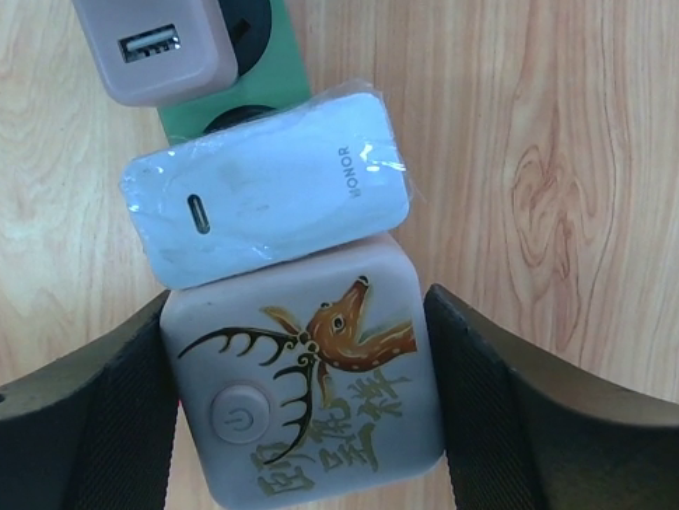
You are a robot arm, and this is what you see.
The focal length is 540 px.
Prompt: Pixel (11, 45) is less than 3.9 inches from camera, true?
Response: no

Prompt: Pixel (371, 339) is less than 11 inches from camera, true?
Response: yes

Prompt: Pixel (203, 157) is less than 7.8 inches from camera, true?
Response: yes

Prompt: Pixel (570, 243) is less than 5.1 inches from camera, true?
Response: no

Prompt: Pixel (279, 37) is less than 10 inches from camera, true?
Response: yes

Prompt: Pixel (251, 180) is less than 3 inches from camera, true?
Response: no

